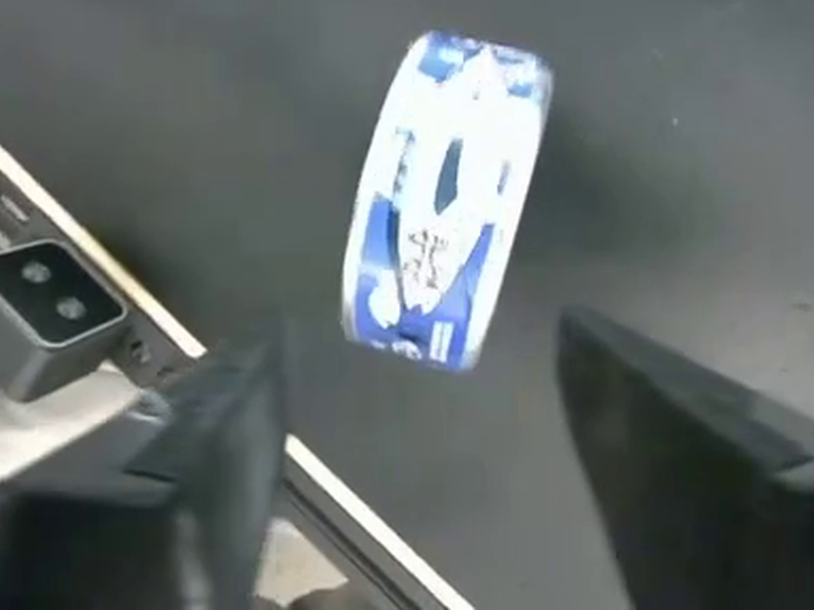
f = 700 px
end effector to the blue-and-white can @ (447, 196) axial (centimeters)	4
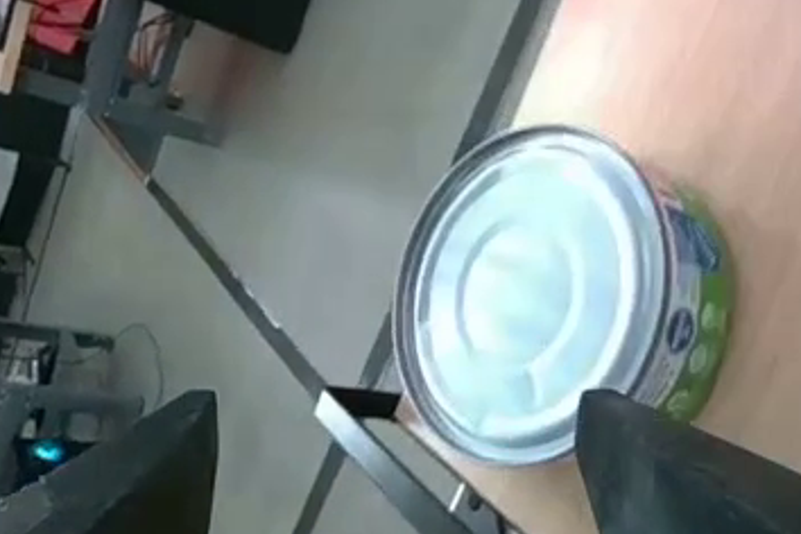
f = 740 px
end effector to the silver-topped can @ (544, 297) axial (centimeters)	6
